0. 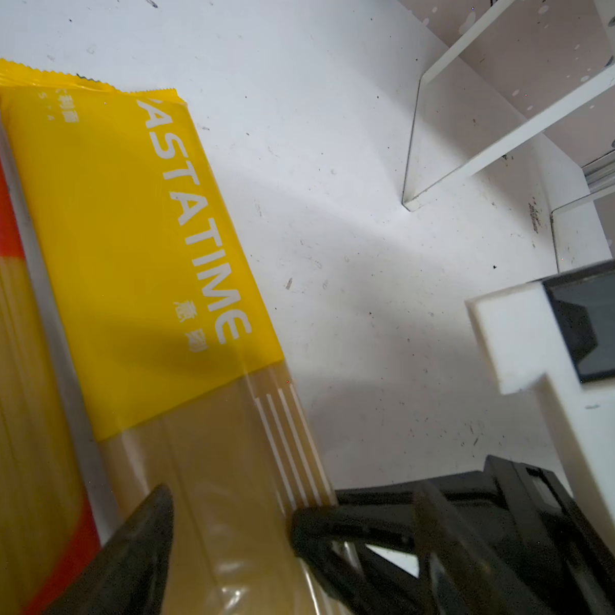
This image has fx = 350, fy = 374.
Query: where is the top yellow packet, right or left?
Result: left
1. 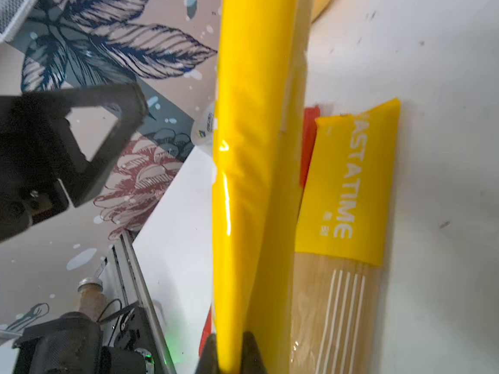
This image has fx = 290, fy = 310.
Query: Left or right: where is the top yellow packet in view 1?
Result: right
